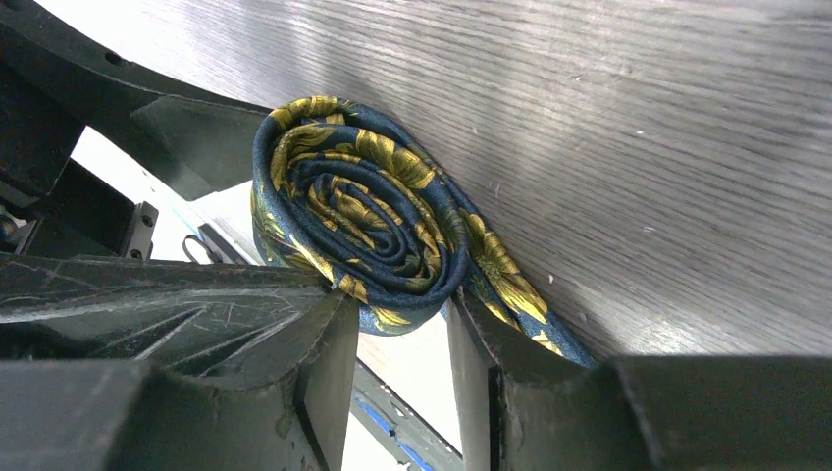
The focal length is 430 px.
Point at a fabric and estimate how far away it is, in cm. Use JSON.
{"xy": [365, 218], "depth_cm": 14.1}
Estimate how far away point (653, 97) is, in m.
0.09
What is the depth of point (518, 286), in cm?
13.6
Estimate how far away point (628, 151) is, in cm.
9.4
